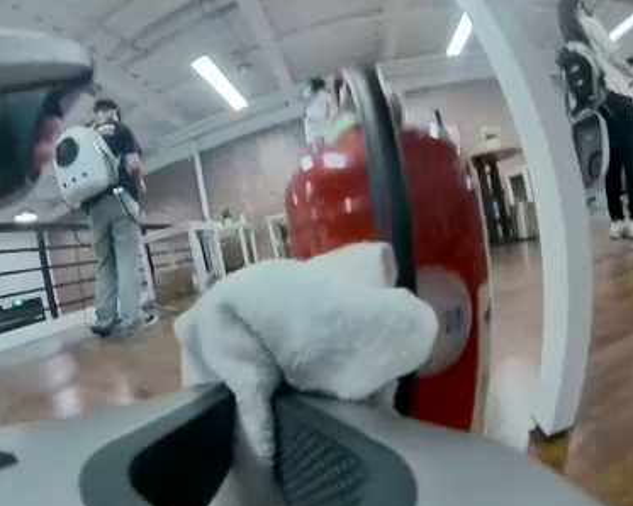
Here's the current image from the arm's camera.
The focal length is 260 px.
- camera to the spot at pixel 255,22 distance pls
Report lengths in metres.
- 2.185 m
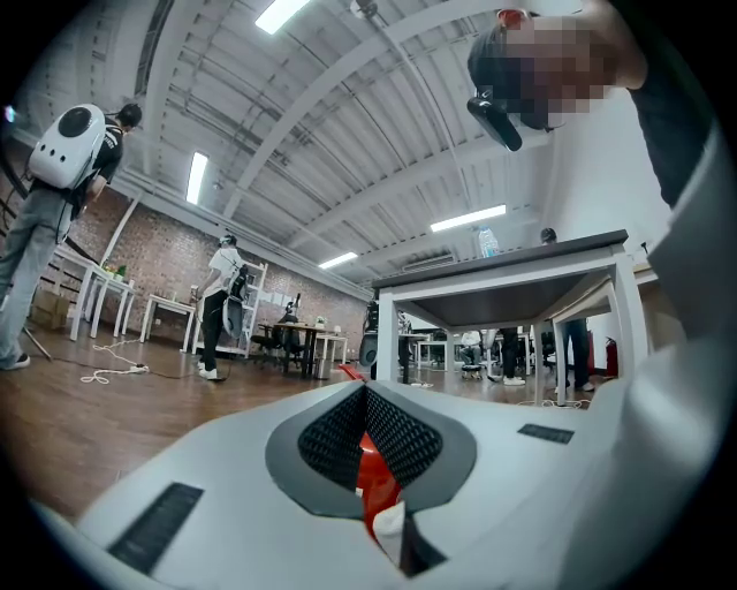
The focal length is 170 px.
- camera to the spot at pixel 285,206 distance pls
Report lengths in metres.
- 3.231 m
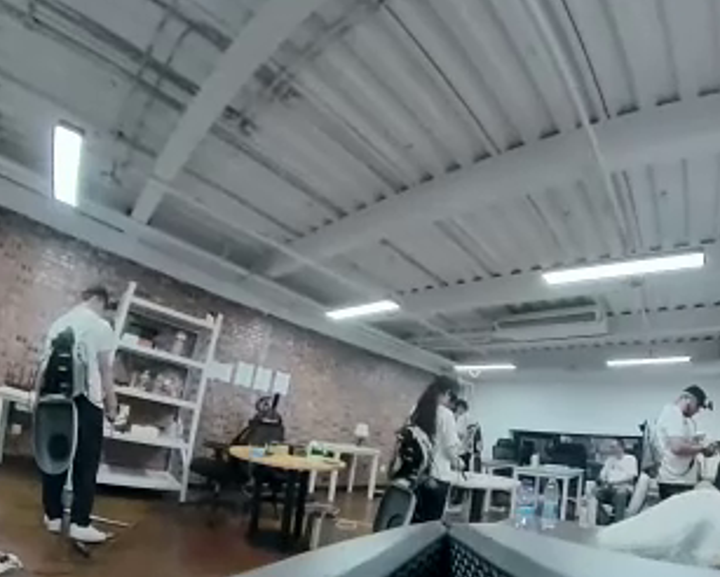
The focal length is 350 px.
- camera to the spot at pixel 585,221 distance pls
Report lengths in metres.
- 2.772 m
